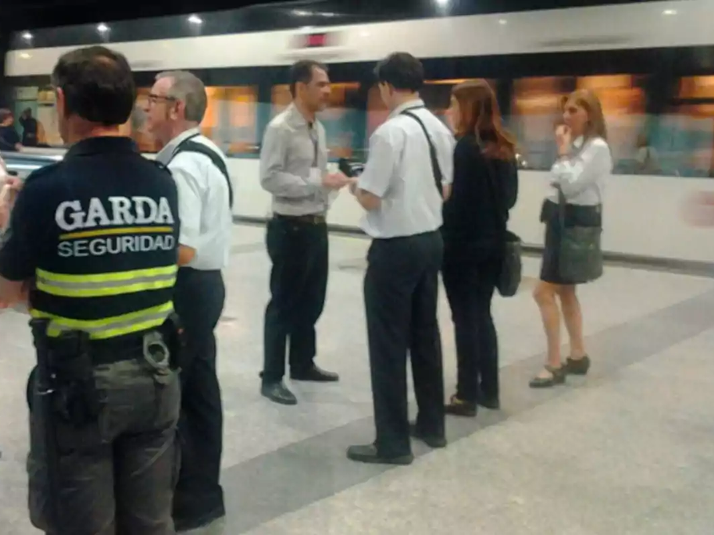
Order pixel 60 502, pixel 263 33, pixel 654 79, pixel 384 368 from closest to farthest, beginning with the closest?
pixel 60 502 < pixel 384 368 < pixel 654 79 < pixel 263 33

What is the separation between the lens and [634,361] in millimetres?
5117

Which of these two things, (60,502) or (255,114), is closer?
(60,502)

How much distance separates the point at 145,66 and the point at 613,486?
5477mm

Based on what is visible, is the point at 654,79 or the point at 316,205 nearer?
the point at 316,205

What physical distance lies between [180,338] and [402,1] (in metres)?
6.72

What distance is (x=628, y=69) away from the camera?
788 cm

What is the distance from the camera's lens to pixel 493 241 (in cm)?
397

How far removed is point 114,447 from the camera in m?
2.04

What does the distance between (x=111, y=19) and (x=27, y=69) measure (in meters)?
4.75

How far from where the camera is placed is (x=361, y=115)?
901 cm

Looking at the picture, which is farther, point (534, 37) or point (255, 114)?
point (255, 114)

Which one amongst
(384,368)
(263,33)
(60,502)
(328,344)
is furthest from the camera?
(263,33)

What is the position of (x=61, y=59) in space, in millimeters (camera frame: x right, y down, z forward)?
(-658, -464, 1937)

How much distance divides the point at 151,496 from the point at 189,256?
79cm

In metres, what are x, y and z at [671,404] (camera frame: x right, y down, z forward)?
(1.55, 0.68, 4.33)

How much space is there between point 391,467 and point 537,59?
5564mm

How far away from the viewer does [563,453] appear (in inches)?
143

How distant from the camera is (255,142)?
32.4ft

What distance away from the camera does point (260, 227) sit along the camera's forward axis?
11.2 metres

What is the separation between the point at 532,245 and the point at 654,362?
3811 mm

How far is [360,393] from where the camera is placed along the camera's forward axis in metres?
4.45

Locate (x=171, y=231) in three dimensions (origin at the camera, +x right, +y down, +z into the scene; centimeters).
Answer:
(-44, -8, 205)
